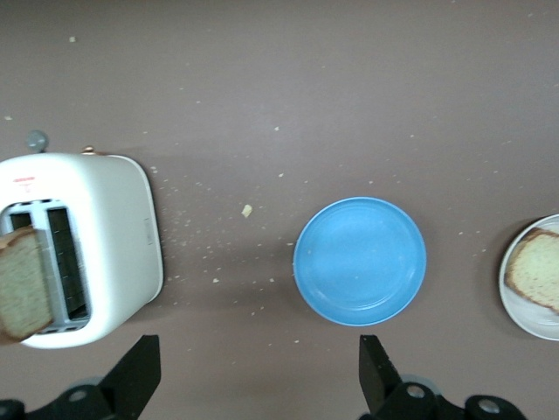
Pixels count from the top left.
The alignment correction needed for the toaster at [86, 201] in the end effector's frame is eight inches left and two inches up.
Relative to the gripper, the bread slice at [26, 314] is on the left.
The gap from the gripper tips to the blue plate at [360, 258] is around fifteen inches.
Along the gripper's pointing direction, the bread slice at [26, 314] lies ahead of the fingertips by seven inches.
